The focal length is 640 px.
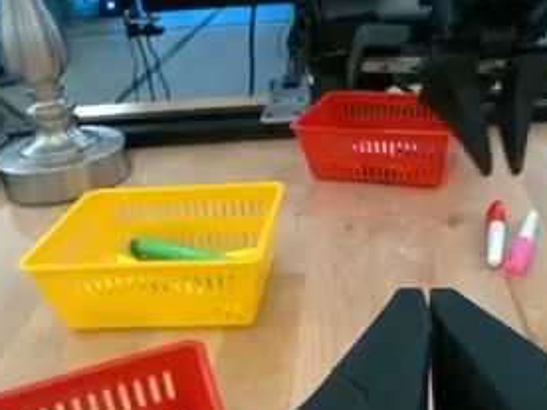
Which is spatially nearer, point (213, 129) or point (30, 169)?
point (30, 169)

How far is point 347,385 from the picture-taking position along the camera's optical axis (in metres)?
0.07

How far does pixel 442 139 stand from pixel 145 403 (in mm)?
345

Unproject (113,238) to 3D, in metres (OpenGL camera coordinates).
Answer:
(-0.121, -0.026, -0.517)

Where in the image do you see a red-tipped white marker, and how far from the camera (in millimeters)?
[498, 232], 472 millimeters

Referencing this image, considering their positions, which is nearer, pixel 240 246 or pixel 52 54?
pixel 240 246

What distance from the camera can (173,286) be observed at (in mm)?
415

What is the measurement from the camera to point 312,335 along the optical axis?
16.13 inches

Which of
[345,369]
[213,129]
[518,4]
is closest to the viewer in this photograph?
[345,369]

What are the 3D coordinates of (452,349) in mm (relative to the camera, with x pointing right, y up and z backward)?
(23, -19, -81)

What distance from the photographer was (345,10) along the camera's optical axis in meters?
0.66

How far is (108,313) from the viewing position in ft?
1.43

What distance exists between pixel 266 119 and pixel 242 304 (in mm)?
368

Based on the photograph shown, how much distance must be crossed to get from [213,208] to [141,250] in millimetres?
61

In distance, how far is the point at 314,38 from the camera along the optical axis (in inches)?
26.78

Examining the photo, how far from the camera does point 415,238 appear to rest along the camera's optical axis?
500mm

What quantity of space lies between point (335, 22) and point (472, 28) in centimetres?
27.1

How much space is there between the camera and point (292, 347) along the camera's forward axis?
15.84 inches
